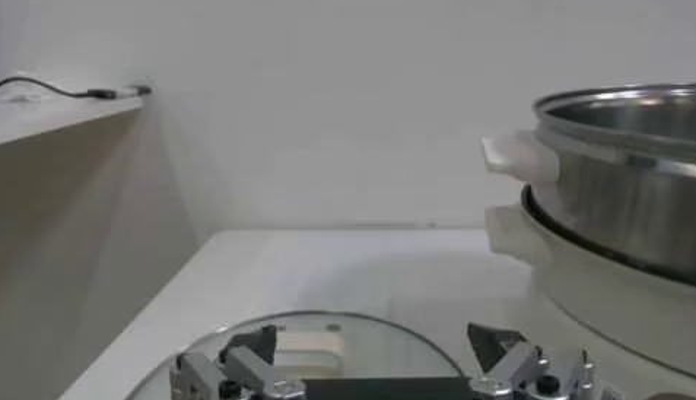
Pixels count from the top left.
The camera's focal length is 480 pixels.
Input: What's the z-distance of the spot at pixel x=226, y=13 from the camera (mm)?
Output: 665
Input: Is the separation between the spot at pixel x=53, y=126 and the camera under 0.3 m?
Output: No.
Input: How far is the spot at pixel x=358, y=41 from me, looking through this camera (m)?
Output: 0.653
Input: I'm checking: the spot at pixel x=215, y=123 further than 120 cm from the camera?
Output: No.
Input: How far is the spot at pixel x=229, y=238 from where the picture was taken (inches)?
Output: 28.1
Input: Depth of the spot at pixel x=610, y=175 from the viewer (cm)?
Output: 27.0
